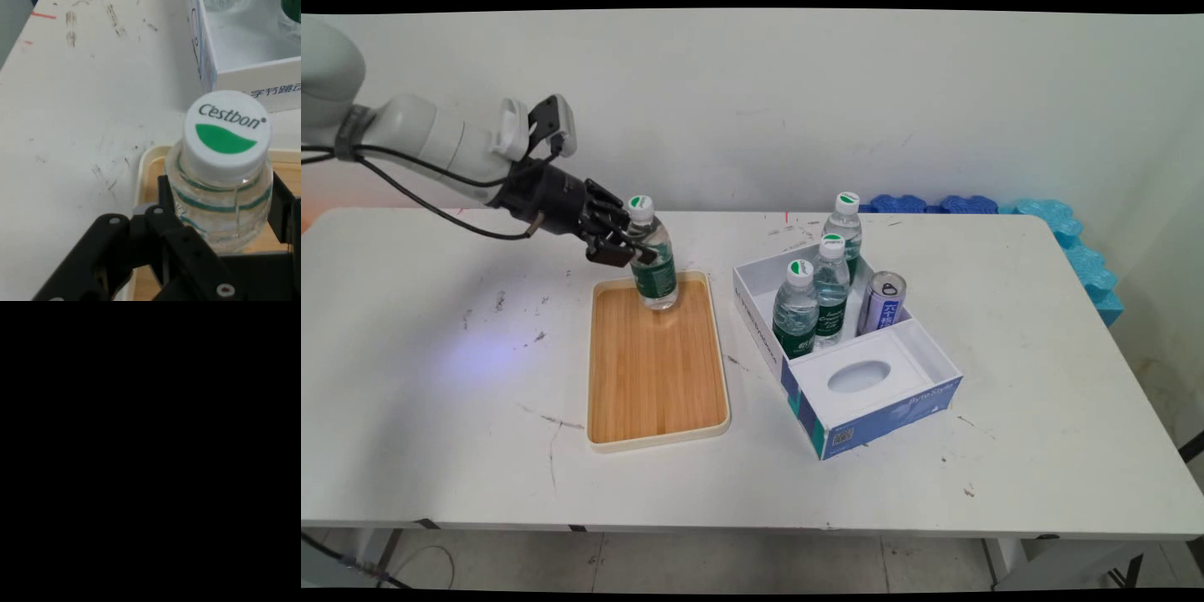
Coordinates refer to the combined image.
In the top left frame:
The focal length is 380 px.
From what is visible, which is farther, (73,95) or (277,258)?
(73,95)

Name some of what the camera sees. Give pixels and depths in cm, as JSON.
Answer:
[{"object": "bottle", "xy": [221, 195], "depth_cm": 16.0}]

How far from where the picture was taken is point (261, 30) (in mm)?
407

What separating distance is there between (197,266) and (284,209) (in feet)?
0.242

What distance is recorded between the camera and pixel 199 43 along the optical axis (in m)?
0.364

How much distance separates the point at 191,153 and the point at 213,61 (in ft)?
0.590

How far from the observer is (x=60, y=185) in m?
0.351

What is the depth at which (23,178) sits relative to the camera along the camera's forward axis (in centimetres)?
35.8

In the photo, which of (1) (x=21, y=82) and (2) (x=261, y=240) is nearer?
(2) (x=261, y=240)

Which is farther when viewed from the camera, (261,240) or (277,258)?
(261,240)

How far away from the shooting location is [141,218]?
15.3 cm

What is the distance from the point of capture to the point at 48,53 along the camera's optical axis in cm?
42.4

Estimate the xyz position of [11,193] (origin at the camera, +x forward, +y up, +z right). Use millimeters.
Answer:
(353, -40, -127)

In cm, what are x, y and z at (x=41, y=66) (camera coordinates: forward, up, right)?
(41.6, 9.1, -11.8)

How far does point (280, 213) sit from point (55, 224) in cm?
22.2

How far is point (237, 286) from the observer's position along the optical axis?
9.3cm

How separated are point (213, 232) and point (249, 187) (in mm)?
31

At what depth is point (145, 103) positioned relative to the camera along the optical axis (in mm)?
383
